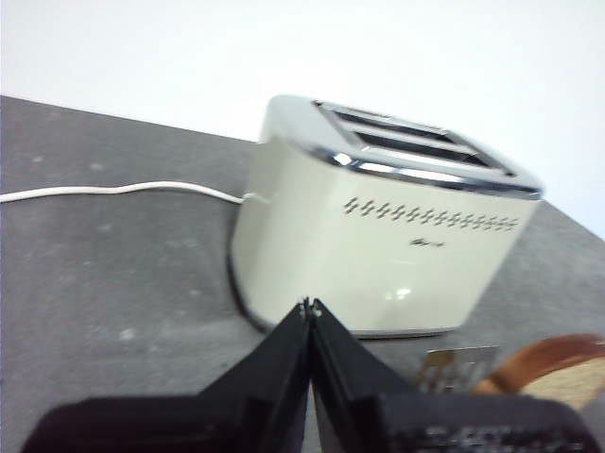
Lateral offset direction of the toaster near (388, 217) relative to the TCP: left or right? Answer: Right.
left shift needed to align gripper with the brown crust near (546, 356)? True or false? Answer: False.
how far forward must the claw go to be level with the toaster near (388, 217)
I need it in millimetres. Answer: ~189 millimeters.
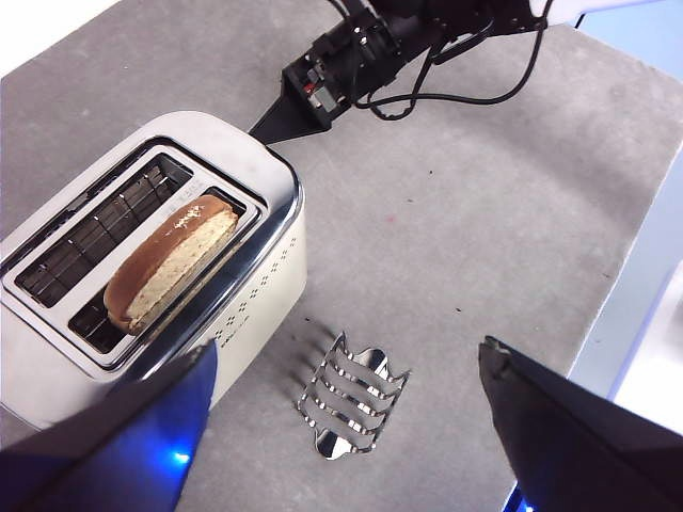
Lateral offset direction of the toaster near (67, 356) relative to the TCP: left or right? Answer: Left.
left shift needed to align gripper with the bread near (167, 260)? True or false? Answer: True.
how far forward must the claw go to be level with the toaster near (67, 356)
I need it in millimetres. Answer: ~153 millimeters.
